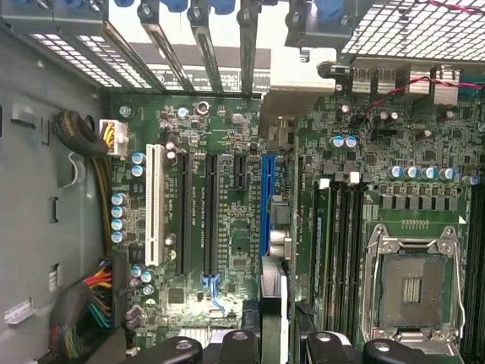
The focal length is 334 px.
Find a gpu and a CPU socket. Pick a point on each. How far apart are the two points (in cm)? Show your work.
Gpu: at (275, 326), depth: about 12.9 cm
CPU socket: at (410, 288), depth: about 25.8 cm
Difference in the image plane: about 11.2 cm
Depth difference = 25.8 - 12.9 = 12.9 cm
Distance = sqrt(difference in the image plane^2 + depth difference^2) = sqrt(11.2^2 + 12.9^2) = 17.1 cm
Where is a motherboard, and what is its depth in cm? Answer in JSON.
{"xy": [236, 238], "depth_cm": 25.1}
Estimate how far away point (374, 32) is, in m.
0.18
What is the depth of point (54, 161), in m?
0.19
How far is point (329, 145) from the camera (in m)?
0.25
